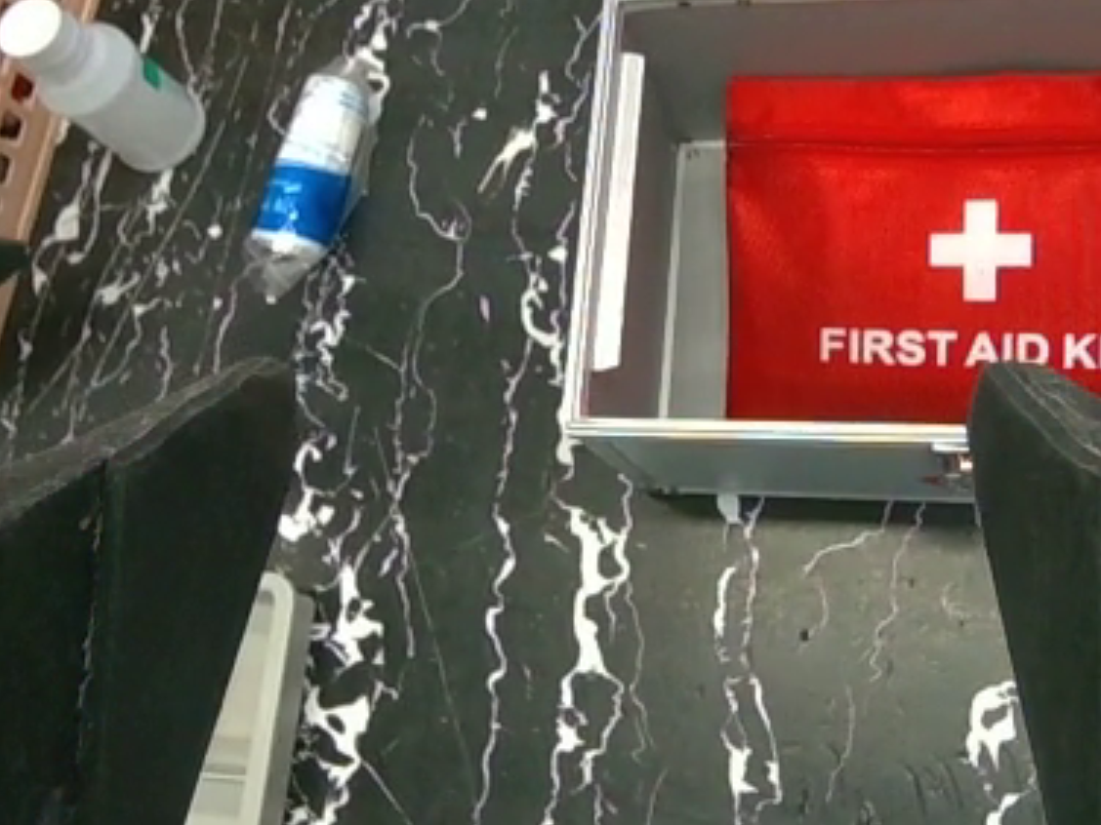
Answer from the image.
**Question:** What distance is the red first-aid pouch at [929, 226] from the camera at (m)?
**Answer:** Roughly 0.425 m.

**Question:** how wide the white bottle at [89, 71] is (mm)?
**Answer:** Close to 43 mm.

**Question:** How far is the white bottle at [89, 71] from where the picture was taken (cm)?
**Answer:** That's 48.8 cm.

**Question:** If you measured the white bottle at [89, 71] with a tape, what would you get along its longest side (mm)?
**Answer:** Roughly 100 mm at its longest.

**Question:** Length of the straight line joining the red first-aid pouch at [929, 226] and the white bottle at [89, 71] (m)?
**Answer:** Roughly 0.357 m in a straight line.

